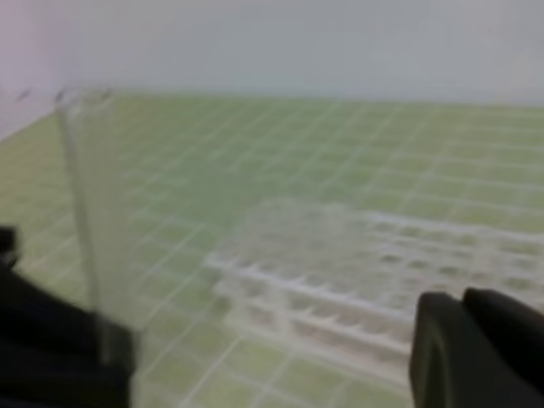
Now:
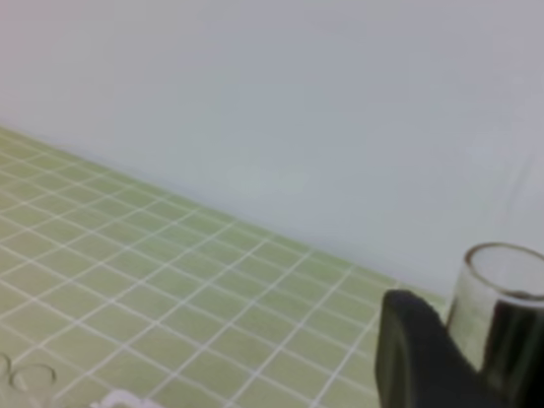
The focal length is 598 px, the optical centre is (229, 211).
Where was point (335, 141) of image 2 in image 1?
[403, 12]
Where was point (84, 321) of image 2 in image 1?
[251, 193]
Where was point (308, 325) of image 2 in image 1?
[412, 154]
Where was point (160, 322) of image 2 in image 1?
[301, 181]
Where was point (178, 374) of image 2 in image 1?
[320, 205]
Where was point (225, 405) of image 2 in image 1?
[355, 212]
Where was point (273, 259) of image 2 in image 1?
[380, 121]
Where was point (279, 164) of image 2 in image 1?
[366, 46]
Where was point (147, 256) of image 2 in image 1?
[284, 146]
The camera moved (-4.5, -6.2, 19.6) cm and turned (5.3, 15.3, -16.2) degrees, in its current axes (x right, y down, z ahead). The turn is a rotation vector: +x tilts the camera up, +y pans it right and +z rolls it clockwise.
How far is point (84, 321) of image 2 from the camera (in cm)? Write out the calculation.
Same point in image 1: (251, 193)
Lens distortion: small
Corrected for the turn = (251, 193) rotated by (-5.3, -15.3, 16.2) degrees = (87, 232)
Disparity in y = 232 - 321 = -89 px
Pixels from centre = 232 - 211 = 21 px
Depth = (focal length * move down - pixels from centre * move ahead) / disparity = (598 * (-6.2) - 21 * 19.6) / (-89) = (-3707.6 - 411.6) / (-89) = -4119.2 / (-89) = 46.3 cm
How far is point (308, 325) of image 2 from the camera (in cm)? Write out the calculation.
Same point in image 1: (412, 154)
Lens distortion: small
Corrected for the turn = (412, 154) rotated by (-5.3, -15.3, 16.2) degrees = (249, 239)
Disparity in y = 239 - 325 = -86 px
Pixels from centre = 239 - 211 = 28 px
Depth = (focal length * move down - pixels from centre * move ahead) / disparity = (598 * (-6.2) - 28 * 19.6) / (-86) = (-3707.6 - 548.8) / (-86) = -4256.4 / (-86) = 49.5 cm
